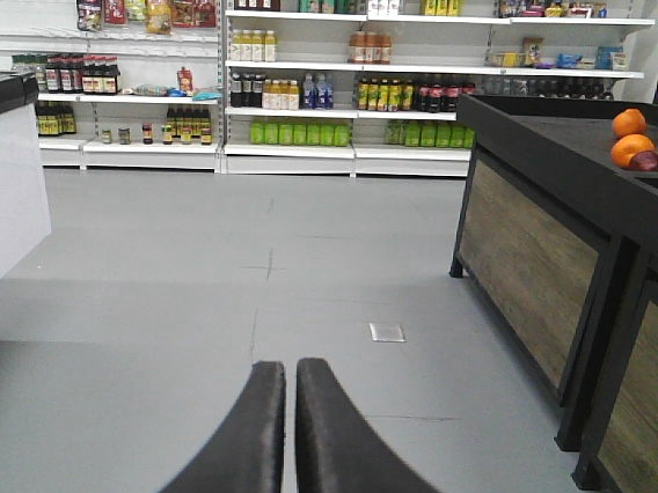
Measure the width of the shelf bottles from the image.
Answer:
0.24 m
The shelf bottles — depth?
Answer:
3.87 m
